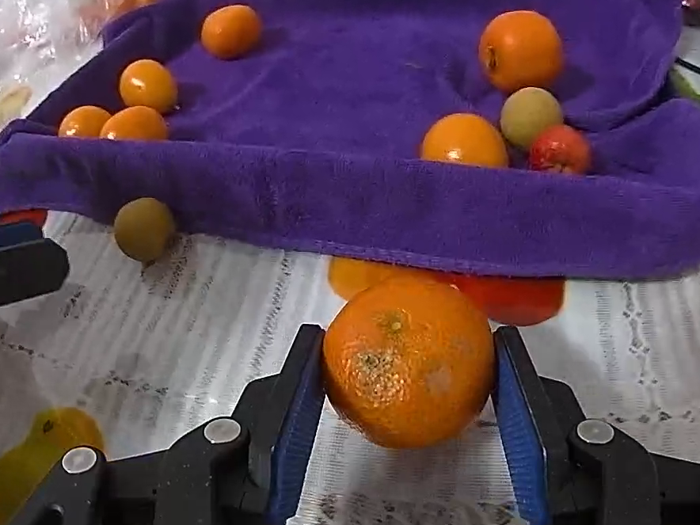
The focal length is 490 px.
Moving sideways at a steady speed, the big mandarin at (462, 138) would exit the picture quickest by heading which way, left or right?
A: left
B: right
B
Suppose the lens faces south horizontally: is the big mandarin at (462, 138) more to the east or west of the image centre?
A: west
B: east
A
